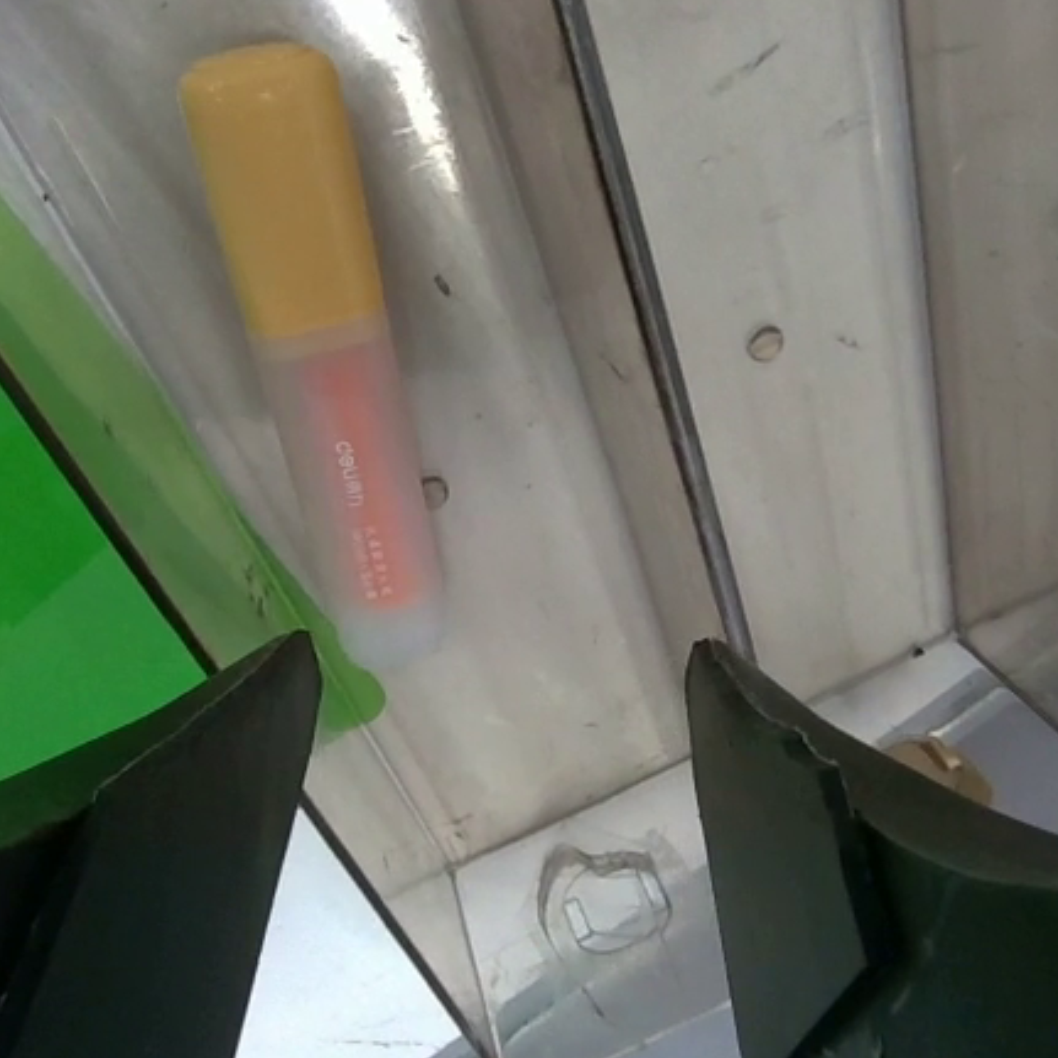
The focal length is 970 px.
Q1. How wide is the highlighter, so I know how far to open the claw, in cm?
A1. 2

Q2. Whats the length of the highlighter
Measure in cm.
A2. 12

